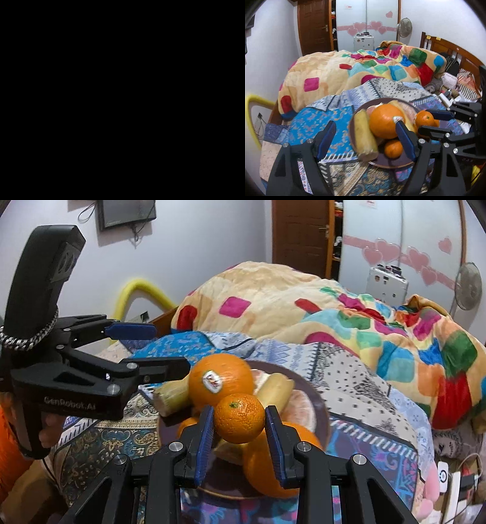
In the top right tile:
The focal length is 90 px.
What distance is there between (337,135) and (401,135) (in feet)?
0.535

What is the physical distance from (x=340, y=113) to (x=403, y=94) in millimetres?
215

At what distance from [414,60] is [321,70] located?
670 mm

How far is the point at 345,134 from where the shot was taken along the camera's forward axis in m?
0.206

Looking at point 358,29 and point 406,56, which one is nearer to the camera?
point 406,56

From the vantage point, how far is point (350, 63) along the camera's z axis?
63.0cm

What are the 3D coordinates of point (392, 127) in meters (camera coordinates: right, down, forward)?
(0.041, 0.045, 0.137)

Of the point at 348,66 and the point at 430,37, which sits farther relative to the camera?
the point at 430,37

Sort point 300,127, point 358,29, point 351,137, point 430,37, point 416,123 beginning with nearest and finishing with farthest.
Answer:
point 416,123, point 351,137, point 300,127, point 430,37, point 358,29

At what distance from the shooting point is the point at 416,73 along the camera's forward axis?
53.6 centimetres

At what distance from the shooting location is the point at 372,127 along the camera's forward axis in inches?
6.09

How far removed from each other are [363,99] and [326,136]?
30.8 centimetres

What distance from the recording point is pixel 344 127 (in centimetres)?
22.0

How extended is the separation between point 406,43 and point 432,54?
1487 mm

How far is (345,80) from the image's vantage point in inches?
18.15

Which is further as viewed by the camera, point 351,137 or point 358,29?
point 358,29

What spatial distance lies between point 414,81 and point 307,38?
8.444ft

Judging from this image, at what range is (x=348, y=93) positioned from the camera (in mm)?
394

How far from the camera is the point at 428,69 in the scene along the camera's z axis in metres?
0.517

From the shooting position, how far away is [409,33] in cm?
137.4

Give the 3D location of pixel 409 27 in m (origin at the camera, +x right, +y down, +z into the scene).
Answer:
(0.818, -1.302, 1.234)

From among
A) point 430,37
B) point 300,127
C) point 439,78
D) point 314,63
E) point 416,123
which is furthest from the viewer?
point 430,37

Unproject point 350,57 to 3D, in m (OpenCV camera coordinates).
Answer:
(-0.129, -0.351, 0.749)
